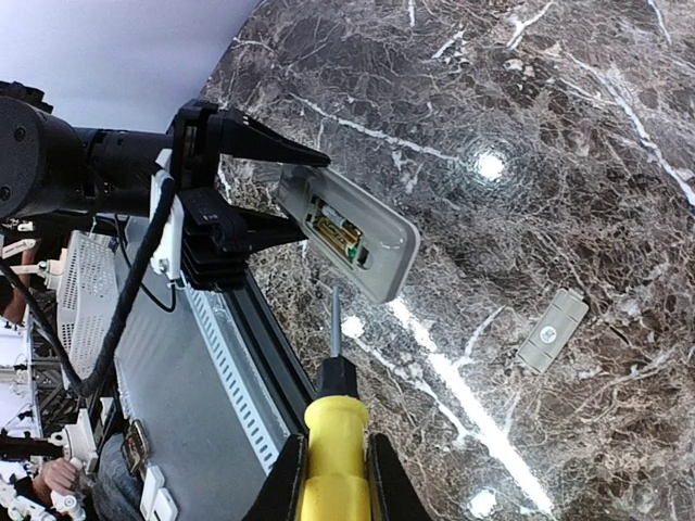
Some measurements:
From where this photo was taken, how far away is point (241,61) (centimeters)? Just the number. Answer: 52.1
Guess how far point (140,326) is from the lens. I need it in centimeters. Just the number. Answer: 61.8
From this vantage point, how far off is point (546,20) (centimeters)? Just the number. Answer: 22.9
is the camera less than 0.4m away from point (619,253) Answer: yes
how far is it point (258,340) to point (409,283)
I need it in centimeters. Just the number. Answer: 19.2
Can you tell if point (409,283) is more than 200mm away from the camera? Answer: yes
